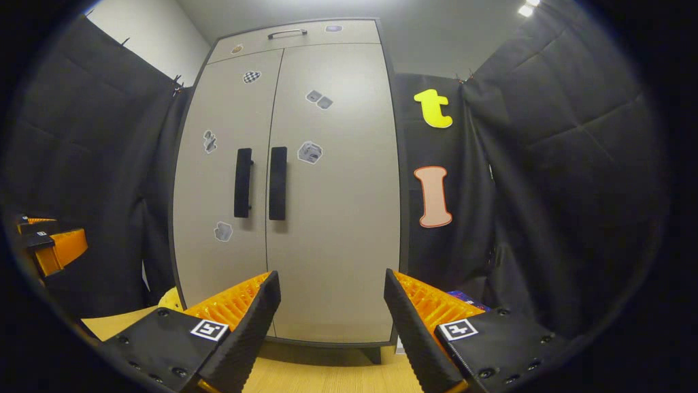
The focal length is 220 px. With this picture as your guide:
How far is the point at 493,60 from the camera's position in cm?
67.4

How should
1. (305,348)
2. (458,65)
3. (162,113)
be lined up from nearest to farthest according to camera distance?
(305,348)
(162,113)
(458,65)

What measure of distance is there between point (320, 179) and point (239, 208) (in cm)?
16.1

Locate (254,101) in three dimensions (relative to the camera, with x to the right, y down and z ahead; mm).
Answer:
(-205, -234, 408)

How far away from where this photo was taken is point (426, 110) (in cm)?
102.2

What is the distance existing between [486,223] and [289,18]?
6.804 ft

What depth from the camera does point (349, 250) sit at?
37.7cm

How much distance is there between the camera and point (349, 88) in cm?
40.4

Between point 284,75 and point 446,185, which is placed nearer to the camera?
point 284,75

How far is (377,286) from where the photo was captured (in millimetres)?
370

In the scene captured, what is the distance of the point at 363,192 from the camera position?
0.383 metres

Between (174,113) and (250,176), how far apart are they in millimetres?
1111

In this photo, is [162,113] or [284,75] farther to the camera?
[162,113]

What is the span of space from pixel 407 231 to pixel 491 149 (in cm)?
82.1

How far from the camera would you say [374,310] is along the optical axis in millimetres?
367

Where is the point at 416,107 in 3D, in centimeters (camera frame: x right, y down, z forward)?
(36.1, -52.2, 103.0)

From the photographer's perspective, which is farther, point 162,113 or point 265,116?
point 162,113

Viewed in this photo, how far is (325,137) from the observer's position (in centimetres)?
39.3

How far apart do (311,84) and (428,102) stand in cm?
85.5

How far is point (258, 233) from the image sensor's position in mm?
388

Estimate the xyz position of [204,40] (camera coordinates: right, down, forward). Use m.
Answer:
(-1.308, -1.607, 1.170)

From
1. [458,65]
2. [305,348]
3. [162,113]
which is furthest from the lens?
[458,65]

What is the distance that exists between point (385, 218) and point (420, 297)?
26.9 cm
